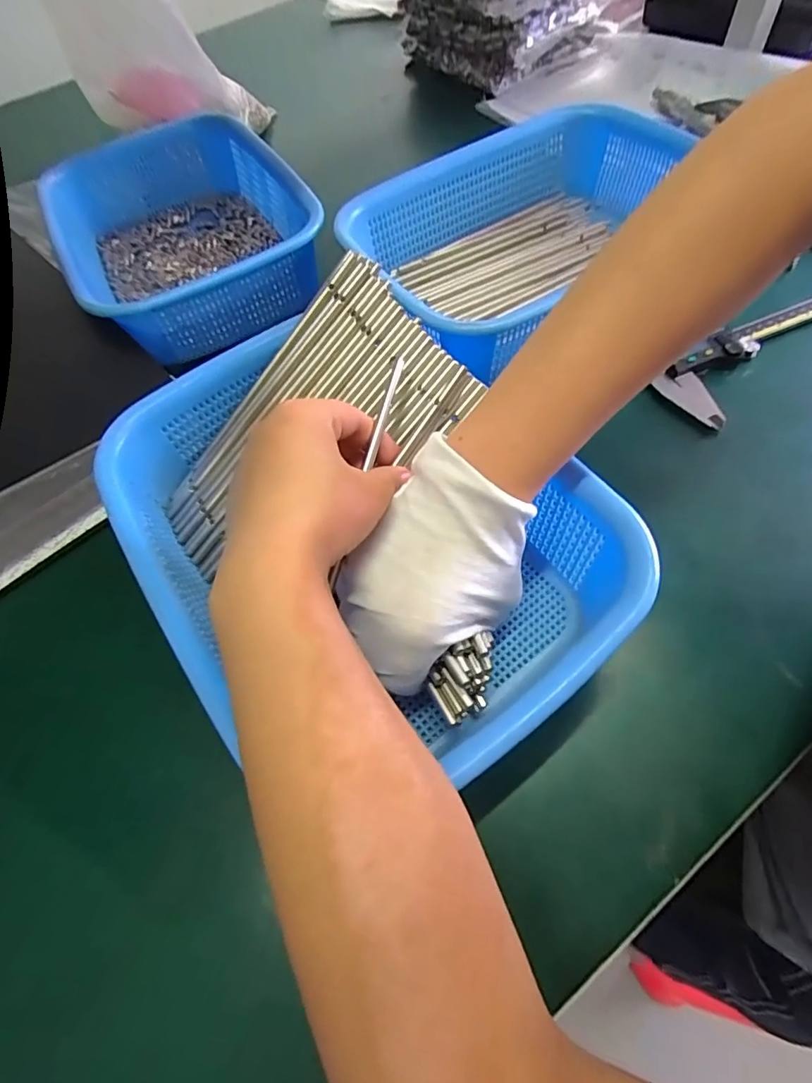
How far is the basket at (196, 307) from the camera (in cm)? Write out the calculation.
Opposite edges: (70, 291), (316, 196)
Real size ≈ 24.3 cm
Apparent size = √((316 − 70)² + (291 − 196)²) = 264 px
Focal length ≈ 510 px
Distance from the camera = focal length × real size / apparent size = 510 × 24.3 / 264 = 46.9 cm
